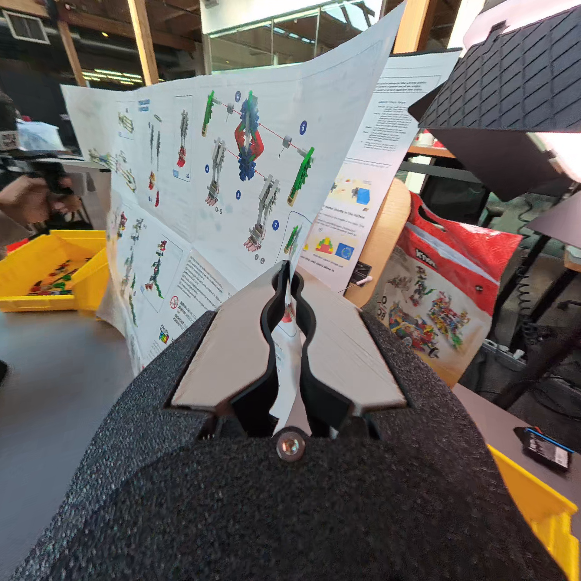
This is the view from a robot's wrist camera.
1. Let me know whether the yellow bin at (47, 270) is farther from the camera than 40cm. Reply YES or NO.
YES.
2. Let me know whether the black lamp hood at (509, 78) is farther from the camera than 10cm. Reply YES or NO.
YES.
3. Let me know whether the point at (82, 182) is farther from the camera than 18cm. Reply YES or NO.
YES.
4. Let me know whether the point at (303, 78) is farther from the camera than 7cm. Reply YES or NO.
YES.
